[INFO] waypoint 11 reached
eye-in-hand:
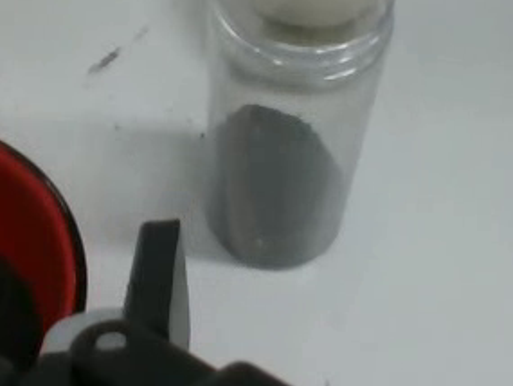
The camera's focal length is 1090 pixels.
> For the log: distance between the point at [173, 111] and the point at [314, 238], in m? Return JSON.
{"answer_m": 0.106}
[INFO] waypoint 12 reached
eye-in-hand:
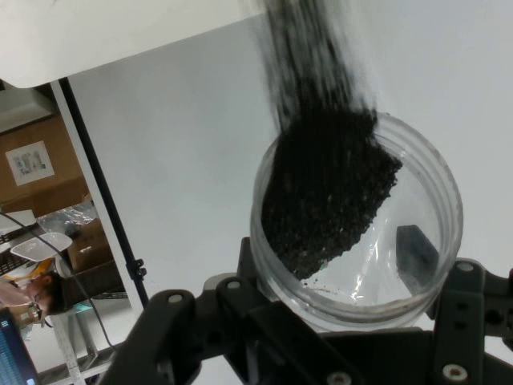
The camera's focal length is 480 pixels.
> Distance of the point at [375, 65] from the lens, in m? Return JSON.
{"answer_m": 1.071}
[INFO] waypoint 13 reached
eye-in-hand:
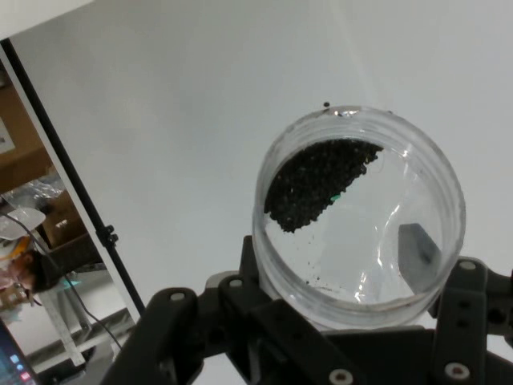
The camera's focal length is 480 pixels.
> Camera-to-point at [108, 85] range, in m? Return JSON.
{"answer_m": 1.052}
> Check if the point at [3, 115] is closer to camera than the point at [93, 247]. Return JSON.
{"answer": true}
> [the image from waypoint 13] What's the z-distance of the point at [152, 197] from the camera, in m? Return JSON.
{"answer_m": 1.105}
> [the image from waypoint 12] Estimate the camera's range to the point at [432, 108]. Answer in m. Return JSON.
{"answer_m": 1.064}
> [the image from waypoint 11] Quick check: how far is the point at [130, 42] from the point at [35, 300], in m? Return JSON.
{"answer_m": 0.151}
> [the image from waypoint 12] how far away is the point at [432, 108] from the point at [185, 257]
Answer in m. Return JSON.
{"answer_m": 0.647}
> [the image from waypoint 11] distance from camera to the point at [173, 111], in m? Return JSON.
{"answer_m": 0.534}
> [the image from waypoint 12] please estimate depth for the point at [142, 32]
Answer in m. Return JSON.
{"answer_m": 0.741}
